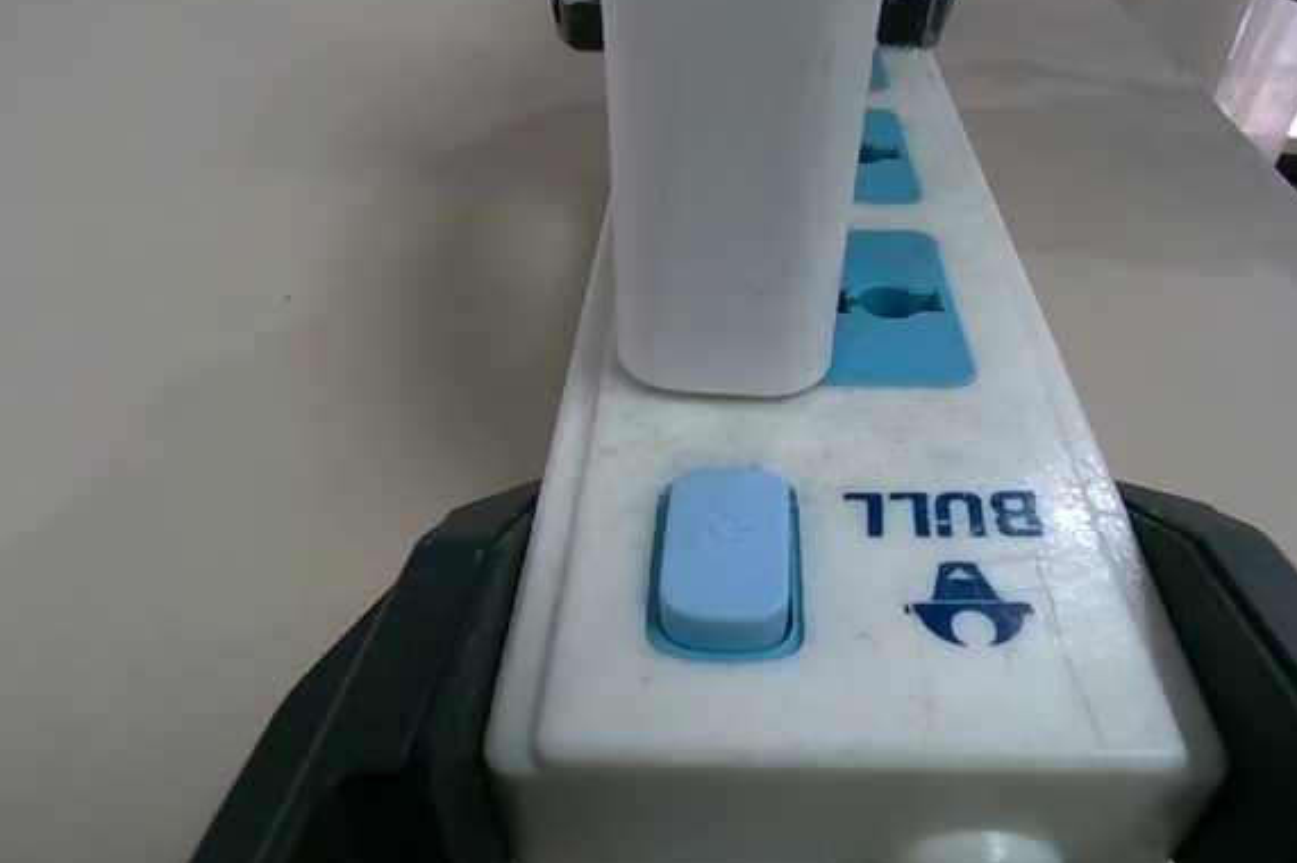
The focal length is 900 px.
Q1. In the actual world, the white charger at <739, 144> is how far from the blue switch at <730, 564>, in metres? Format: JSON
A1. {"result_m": 0.035}

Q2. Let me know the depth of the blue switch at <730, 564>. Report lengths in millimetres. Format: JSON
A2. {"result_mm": 75}

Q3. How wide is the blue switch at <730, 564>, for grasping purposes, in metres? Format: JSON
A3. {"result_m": 0.012}

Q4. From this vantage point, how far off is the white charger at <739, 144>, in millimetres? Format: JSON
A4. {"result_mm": 76}

